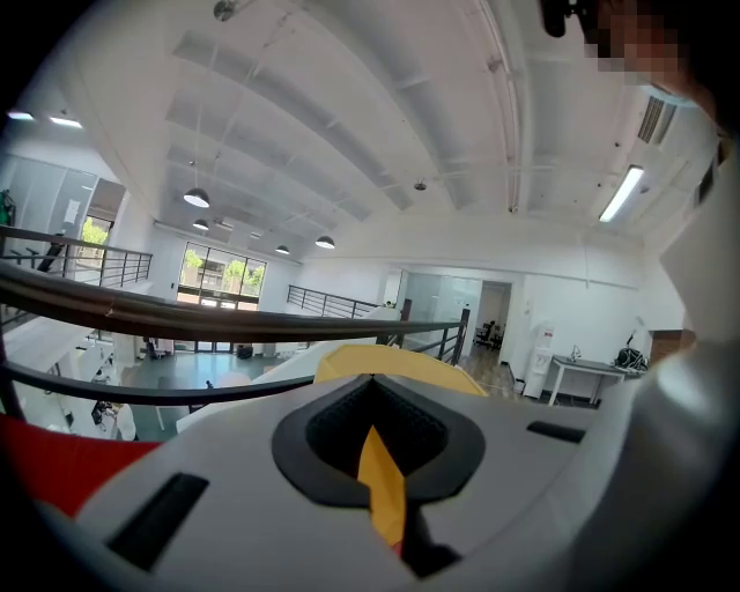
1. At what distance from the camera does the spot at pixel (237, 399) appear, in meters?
The spot at pixel (237, 399) sits 0.37 meters from the camera.
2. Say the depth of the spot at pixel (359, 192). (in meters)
From the viewpoint of this photo, the spot at pixel (359, 192) is 3.87 meters away.
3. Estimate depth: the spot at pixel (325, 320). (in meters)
The camera is separated from the spot at pixel (325, 320) by 0.57 meters.
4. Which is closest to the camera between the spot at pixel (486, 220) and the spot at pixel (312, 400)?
Measured from the camera, the closer of the spot at pixel (486, 220) and the spot at pixel (312, 400) is the spot at pixel (312, 400).
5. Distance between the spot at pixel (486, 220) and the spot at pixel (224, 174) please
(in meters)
In the real scene, the spot at pixel (486, 220) and the spot at pixel (224, 174) are separated by 6.15 meters, point to point.
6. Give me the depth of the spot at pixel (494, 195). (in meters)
The photo places the spot at pixel (494, 195) at a depth of 3.13 meters.
